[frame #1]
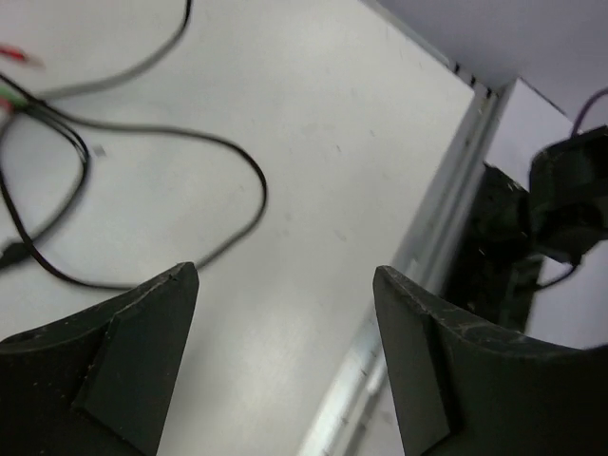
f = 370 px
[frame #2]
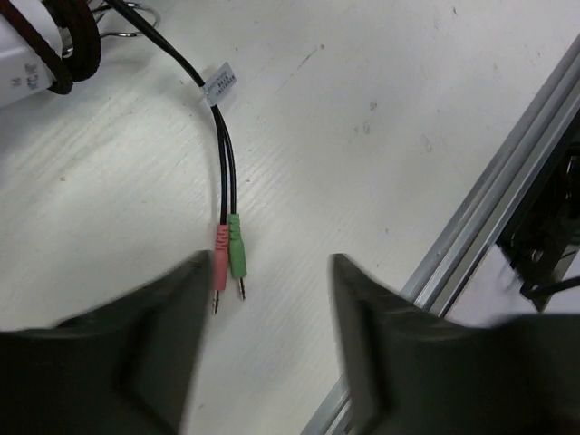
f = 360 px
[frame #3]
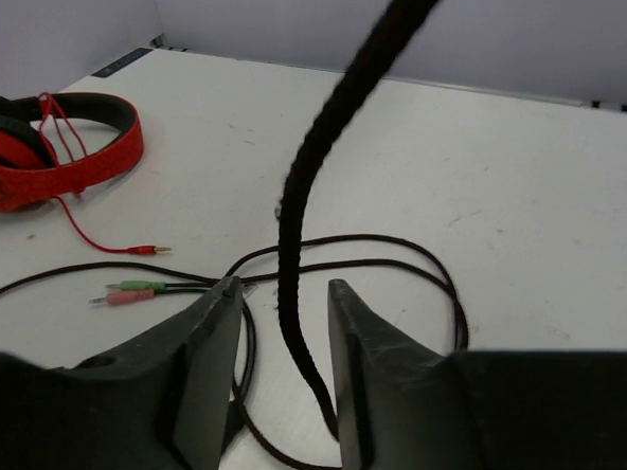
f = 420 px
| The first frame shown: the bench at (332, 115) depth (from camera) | 0.40 m |
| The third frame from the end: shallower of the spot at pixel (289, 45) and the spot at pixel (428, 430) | the spot at pixel (428, 430) |
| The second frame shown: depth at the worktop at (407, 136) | 0.24 m |
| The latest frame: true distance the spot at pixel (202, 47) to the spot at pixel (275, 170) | 0.41 m |
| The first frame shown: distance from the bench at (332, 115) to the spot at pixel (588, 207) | 0.24 m |
